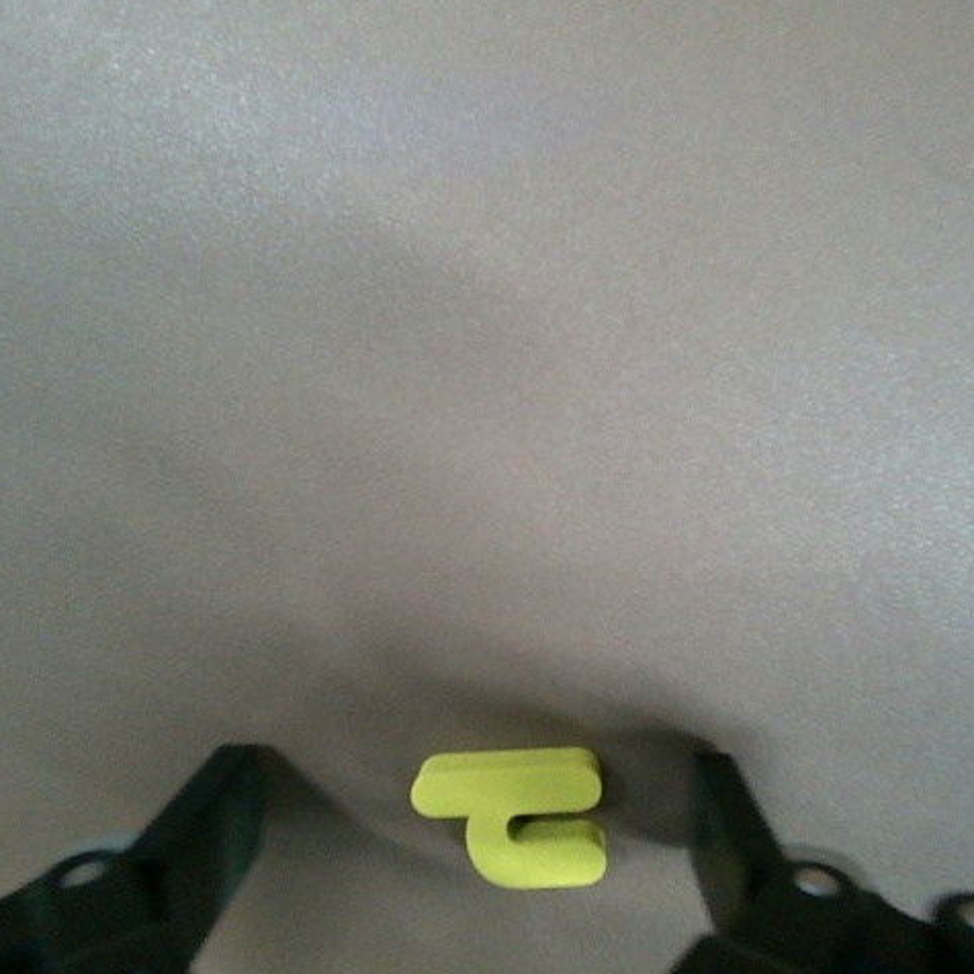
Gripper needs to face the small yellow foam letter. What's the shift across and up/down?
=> 7 mm to the right, 12 mm up
